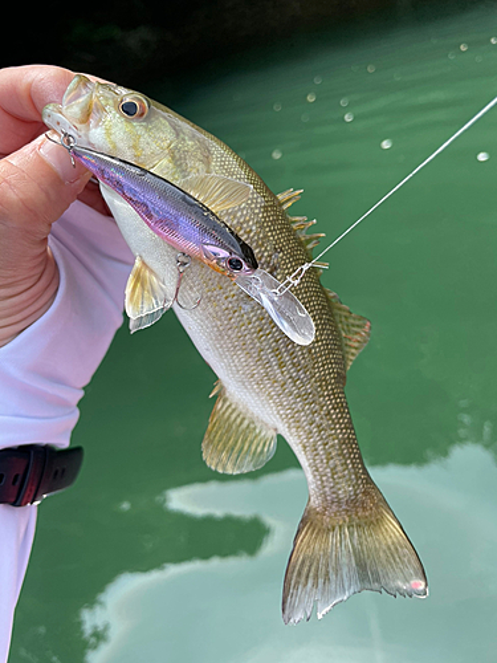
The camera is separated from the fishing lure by 283 mm.
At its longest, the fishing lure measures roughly 135 mm.
